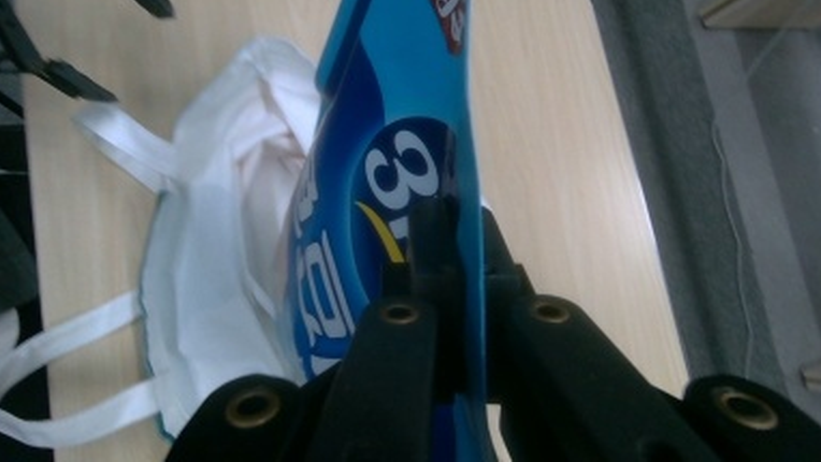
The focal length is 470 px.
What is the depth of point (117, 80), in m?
0.405
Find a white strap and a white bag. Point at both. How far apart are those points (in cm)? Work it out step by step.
White strap: at (121, 138), depth ≈ 32.5 cm
White bag: at (220, 175), depth ≈ 35.3 cm
Gap across the image ≈ 6.3 cm
Depth gap = 35.3 − 32.5 = 2.8 cm
Straight-line distance = √(gap across the image² + depth gap²) = √(6.3² + 2.8²) = 6.9 cm
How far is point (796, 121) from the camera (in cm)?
161.8
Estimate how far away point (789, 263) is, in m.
1.488
